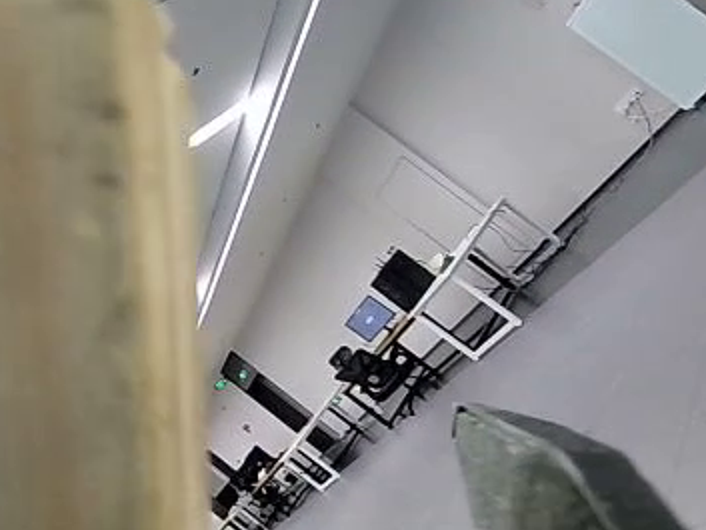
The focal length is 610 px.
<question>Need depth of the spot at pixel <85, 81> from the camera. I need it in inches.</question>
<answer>2.1in.</answer>
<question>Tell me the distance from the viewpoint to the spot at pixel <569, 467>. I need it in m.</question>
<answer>0.066m.</answer>
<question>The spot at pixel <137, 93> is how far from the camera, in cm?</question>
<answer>5.4cm.</answer>
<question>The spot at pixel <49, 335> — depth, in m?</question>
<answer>0.049m.</answer>
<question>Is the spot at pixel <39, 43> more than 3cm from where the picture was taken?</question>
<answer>Yes.</answer>
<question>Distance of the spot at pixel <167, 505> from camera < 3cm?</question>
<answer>No.</answer>
